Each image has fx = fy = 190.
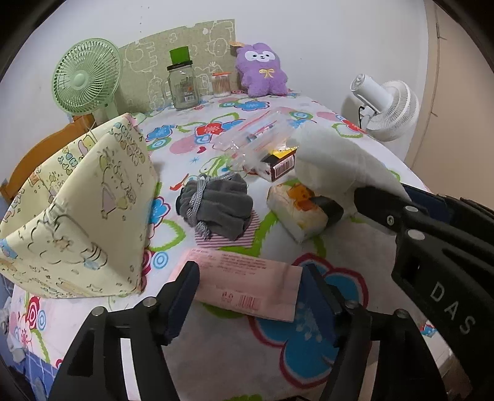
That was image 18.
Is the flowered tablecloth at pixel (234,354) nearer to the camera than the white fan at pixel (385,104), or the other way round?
The flowered tablecloth.

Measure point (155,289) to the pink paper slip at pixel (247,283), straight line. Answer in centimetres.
7.4 cm.

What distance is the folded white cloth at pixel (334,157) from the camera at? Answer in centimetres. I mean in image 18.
8.6 cm.

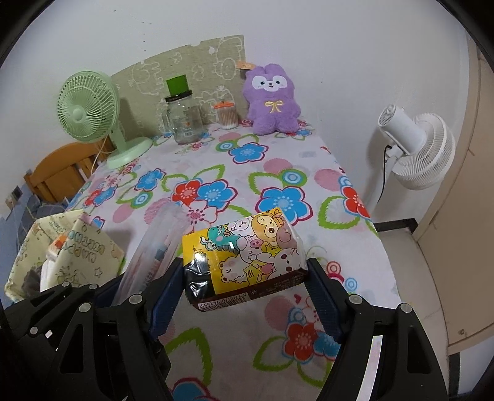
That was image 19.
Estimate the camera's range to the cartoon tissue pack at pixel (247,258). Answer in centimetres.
10.7 cm.

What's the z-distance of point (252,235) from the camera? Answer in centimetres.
11.5 cm.

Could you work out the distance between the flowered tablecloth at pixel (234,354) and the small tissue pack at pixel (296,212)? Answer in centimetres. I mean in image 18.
10.9 cm.

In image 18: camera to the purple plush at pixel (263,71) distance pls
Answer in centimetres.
42.0 cm.

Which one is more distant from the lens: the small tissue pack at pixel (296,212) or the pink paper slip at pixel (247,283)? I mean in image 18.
The small tissue pack.

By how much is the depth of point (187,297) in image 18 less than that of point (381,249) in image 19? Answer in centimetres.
10.3 cm.

